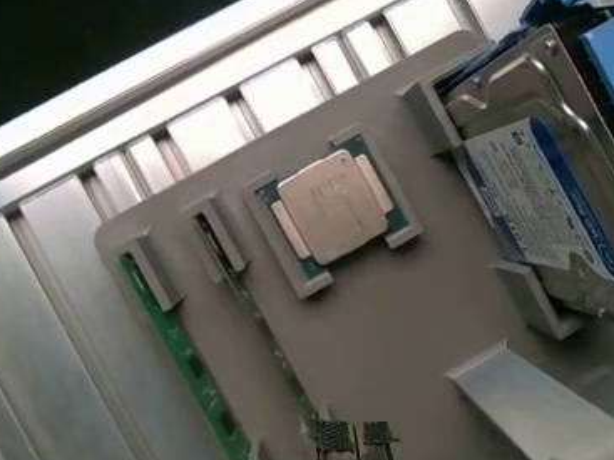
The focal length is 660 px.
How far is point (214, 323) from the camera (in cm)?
30.7
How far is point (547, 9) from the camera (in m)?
0.176
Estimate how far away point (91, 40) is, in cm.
113.6
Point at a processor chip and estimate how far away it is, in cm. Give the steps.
Position in the image: (332, 206)
Edge pixels: (284, 233), (379, 182)
Size in pixels = sqrt((379 - 284)**2 + (233 - 182)**2) = 108 px
Actual size ~ 4.8 cm
Distance from the camera = focal length * actual size / size in pixels = 660 * 4.8 / 108 = 29.3 cm
